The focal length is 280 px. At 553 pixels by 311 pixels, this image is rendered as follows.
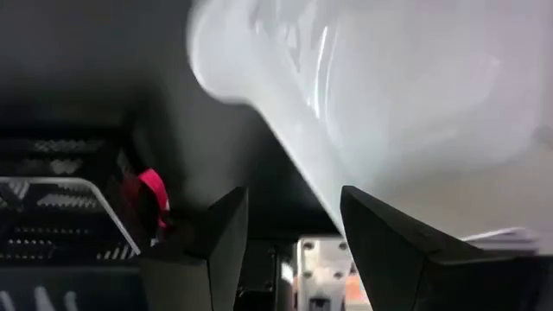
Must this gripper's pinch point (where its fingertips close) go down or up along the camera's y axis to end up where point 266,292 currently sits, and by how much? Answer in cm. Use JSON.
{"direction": "down", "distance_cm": 8.8}

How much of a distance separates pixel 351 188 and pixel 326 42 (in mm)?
97

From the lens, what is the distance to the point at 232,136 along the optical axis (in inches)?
8.22

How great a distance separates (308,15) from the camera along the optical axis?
0.153 meters

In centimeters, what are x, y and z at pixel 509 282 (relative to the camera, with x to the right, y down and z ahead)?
(3.5, 1.9, 4.2)

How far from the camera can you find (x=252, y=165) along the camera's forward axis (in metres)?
0.227

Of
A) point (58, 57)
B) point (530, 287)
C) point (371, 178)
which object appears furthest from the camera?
point (371, 178)

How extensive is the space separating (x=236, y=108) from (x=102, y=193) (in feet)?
0.320

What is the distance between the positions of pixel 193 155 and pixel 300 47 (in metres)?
0.115

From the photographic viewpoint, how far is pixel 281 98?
0.567 ft

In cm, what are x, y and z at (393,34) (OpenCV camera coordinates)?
(6.5, -6.9, 15.8)

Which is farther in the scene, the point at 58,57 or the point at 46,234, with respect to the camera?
the point at 46,234

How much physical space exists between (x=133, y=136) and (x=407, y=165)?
21.0cm

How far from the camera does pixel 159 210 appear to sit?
23.5 cm

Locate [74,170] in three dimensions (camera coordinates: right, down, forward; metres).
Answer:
(-0.127, 0.009, 0.177)

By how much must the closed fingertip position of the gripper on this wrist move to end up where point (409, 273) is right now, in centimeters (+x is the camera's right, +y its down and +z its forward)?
(2.0, 0.9, -4.3)

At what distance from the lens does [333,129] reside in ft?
0.655

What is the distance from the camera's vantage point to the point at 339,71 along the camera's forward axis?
0.173 m

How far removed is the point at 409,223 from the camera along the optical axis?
0.252 feet

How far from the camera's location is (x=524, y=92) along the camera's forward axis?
17.7 centimetres

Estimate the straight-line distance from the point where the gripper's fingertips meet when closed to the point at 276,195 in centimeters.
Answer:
14.1

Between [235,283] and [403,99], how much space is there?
0.511 feet

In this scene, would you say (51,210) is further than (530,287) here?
Yes

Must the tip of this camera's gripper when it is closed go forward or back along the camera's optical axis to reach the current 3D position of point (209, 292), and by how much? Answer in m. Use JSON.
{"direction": "back", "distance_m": 0.050}

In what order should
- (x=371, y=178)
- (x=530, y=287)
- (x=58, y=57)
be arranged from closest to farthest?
(x=530, y=287) → (x=58, y=57) → (x=371, y=178)

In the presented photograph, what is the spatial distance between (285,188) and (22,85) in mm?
200
